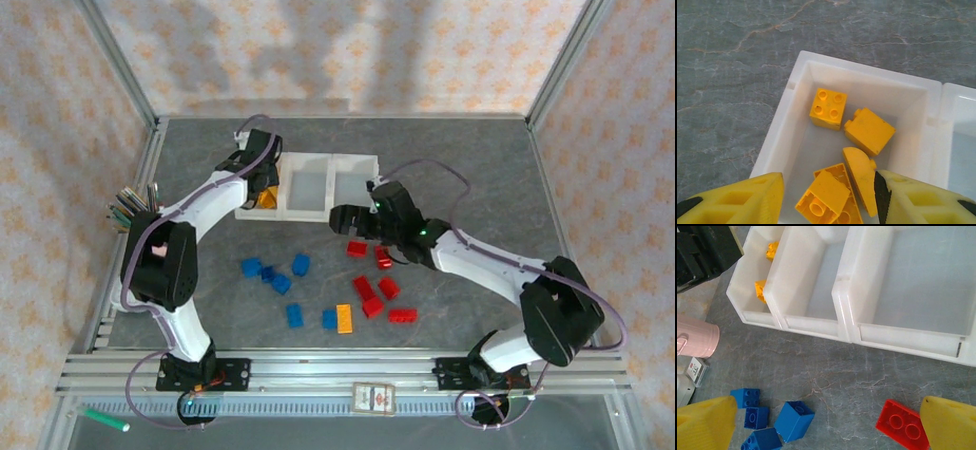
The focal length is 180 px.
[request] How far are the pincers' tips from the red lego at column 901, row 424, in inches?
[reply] around 4.7 inches
